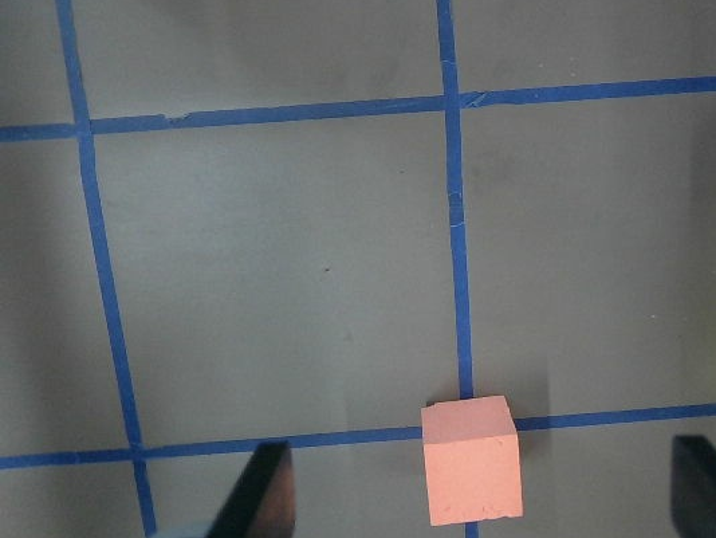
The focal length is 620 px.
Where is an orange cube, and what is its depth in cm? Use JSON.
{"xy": [469, 435], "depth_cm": 40.7}
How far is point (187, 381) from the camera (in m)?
0.451
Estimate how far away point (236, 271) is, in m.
0.435
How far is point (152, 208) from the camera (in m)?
0.425
